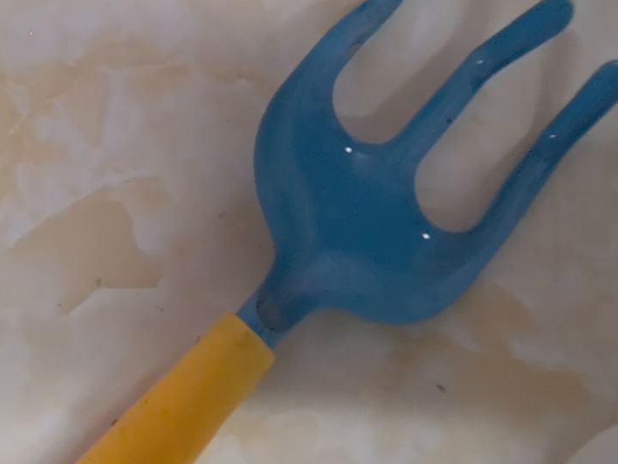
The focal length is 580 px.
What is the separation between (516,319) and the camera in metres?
0.18

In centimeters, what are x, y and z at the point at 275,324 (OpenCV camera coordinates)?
(-0.9, 2.2, 14.9)

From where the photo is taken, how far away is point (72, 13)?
0.17 meters

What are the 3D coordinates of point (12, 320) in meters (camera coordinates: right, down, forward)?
(-0.084, 0.023, 0.149)

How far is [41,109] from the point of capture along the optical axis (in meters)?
0.16

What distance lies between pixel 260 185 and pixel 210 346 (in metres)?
0.04

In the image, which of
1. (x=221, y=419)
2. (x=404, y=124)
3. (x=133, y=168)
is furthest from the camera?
(x=404, y=124)

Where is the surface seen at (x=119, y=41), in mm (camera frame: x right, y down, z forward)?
(-57, -53, 171)

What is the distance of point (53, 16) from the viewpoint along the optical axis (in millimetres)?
168

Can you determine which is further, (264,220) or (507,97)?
(507,97)

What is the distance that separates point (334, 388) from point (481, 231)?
0.188 ft

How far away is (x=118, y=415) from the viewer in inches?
5.95

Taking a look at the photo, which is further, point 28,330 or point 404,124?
point 404,124

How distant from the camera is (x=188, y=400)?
13.7cm

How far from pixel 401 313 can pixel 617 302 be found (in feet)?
0.21

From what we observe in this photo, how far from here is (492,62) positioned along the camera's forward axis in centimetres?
18.4

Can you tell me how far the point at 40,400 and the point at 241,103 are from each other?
9.9cm

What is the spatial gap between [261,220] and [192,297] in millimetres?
29

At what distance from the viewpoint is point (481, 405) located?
174 millimetres

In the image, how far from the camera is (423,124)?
175 mm

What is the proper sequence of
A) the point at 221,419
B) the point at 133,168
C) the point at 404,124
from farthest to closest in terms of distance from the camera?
the point at 404,124
the point at 133,168
the point at 221,419

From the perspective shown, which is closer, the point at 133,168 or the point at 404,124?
the point at 133,168

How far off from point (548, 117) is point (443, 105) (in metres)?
0.04
